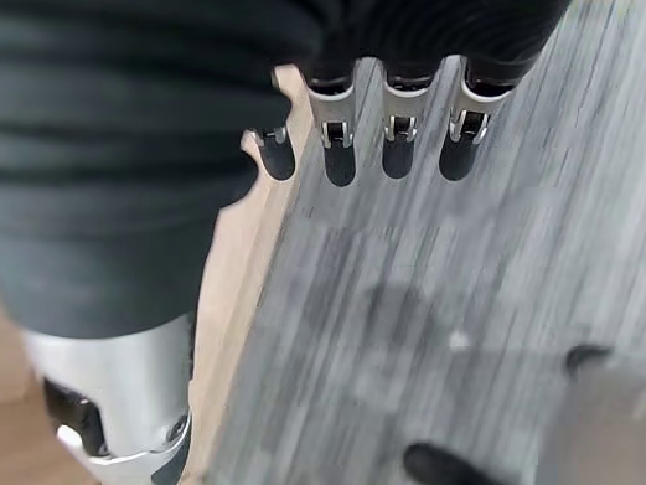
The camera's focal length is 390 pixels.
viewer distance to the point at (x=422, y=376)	57 cm
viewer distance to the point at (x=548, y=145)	58 cm
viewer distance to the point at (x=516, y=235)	57 cm
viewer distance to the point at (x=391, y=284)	61 cm
